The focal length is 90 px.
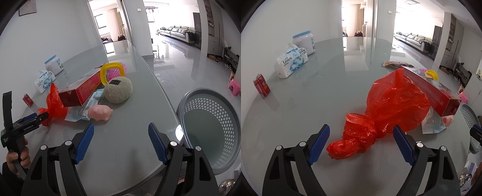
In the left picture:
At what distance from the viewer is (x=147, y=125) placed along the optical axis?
17.1 cm

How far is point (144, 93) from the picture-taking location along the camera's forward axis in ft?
0.756

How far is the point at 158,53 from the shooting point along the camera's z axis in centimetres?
232.3

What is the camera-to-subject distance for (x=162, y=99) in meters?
0.204

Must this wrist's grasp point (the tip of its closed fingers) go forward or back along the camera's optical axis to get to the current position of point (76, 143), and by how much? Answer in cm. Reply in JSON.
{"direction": "back", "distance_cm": 5.6}

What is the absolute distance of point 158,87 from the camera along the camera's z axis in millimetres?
237

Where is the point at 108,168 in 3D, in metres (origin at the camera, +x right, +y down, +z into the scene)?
(-0.021, 0.112, 0.130)

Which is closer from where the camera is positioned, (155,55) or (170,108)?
(170,108)

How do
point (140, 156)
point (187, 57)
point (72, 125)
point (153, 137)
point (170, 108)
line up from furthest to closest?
point (187, 57) → point (72, 125) → point (170, 108) → point (140, 156) → point (153, 137)

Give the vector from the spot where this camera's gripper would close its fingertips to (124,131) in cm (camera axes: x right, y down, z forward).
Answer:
(0.6, 1.9, 4.4)

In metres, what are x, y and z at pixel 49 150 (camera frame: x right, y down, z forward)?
(-0.070, 0.046, 0.062)

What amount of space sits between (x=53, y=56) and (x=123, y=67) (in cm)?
67.7

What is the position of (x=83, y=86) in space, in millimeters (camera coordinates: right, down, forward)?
(-76, -33, 174)

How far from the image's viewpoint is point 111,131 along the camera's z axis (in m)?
0.180

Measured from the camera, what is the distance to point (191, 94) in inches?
8.44

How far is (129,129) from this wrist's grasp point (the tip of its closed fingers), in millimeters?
50

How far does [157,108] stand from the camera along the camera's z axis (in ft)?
0.627

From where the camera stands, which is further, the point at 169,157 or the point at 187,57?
the point at 187,57

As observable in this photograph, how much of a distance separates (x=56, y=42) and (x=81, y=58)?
96.8 centimetres

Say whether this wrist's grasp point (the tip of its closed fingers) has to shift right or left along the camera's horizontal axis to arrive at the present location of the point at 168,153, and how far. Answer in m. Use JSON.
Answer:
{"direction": "right", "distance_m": 0.040}

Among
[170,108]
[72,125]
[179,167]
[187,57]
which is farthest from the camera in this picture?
[187,57]

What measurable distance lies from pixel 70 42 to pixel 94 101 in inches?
73.62

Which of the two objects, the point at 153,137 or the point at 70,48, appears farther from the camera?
the point at 70,48

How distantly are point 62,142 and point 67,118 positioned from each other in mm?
65

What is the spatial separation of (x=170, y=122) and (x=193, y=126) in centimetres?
25.5

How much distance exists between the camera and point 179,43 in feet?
9.615

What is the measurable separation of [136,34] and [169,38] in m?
3.870
